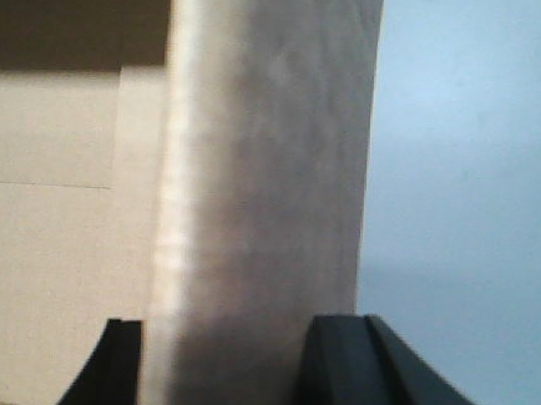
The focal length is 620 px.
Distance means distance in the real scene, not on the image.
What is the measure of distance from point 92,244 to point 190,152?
28.0 centimetres

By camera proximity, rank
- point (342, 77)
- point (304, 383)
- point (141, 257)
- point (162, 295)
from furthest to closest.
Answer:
point (141, 257), point (342, 77), point (304, 383), point (162, 295)

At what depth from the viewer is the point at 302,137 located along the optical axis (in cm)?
11.0

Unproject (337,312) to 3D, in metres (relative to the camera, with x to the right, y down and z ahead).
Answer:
(0.017, 0.028, 0.161)

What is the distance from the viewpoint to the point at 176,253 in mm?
76

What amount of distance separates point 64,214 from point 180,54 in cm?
29.0

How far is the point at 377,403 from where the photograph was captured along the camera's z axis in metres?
0.086

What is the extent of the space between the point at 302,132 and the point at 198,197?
0.037m

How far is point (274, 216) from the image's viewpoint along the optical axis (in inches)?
3.78

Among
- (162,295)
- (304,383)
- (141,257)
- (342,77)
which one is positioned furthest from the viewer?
(141,257)

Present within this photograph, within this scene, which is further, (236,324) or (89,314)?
(89,314)

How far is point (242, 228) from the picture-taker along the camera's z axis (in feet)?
0.276

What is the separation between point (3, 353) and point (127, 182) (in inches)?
4.97

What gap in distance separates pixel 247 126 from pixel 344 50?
0.067 m

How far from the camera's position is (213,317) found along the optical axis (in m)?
0.079

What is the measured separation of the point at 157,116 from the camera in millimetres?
332

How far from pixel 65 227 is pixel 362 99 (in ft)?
0.738

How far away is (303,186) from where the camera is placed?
0.113 metres

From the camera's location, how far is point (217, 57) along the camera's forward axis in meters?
0.079

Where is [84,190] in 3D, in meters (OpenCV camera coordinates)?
(-0.106, -0.007, 0.345)

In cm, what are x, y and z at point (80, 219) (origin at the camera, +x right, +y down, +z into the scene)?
(-10.8, 1.0, 34.5)

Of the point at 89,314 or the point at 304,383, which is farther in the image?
the point at 89,314
